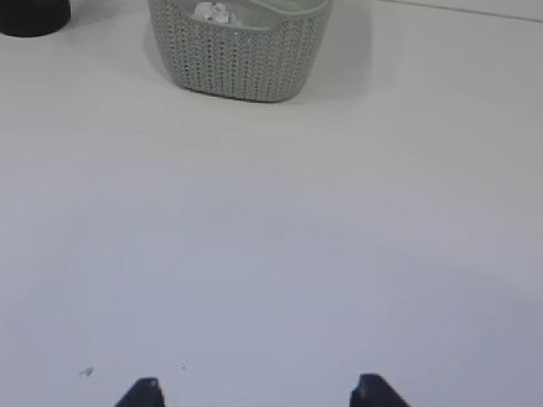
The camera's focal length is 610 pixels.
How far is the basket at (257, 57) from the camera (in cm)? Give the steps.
True size: about 13.4 cm
Edge pixels: (159, 47), (317, 47)
Size in the image = 317 - 159 = 158 px
Distance = focal length * true size / size in the image = 610 * 13.4 / 158 = 51.7 cm
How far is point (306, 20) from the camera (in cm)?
46.7
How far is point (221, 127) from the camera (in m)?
0.52
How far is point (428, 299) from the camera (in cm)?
41.4
